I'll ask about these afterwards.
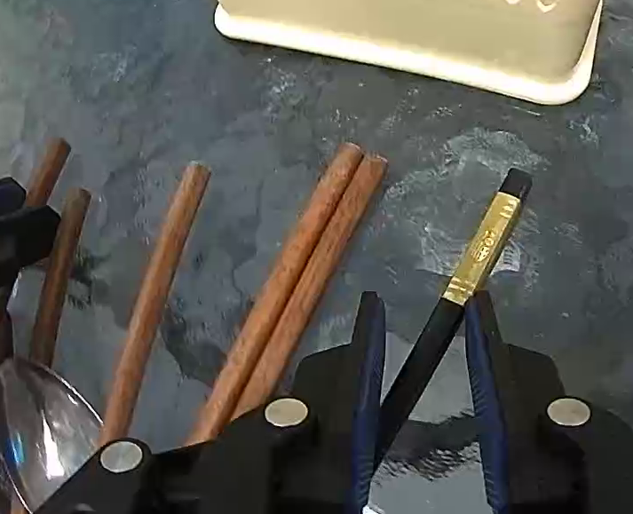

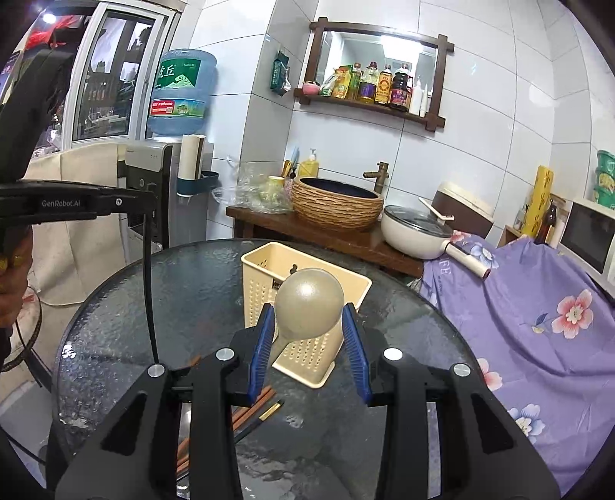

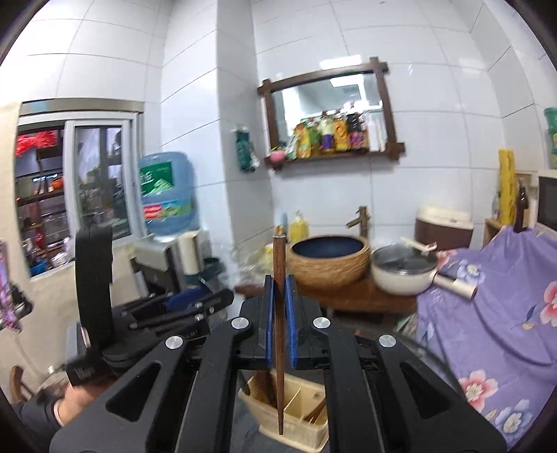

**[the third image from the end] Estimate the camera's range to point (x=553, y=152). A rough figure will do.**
14 cm.

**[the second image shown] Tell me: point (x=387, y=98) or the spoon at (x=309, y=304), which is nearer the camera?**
The spoon at (x=309, y=304).

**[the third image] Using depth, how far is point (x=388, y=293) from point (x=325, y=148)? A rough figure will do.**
73 cm.

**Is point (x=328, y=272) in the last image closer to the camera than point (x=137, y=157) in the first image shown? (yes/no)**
No.

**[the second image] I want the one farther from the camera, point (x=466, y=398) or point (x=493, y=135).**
Point (x=493, y=135).

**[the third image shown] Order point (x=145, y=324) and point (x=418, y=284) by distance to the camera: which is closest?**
Point (x=145, y=324).

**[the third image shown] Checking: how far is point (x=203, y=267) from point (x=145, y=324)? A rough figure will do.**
81 cm.

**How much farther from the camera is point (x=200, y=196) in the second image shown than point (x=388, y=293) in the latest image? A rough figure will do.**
25 cm.

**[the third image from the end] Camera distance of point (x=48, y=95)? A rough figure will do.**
20 cm.

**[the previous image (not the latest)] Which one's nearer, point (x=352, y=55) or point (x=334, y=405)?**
Point (x=334, y=405).

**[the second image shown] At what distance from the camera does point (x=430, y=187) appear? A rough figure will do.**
104 cm.

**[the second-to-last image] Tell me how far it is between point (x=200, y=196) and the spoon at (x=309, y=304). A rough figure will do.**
100 cm.

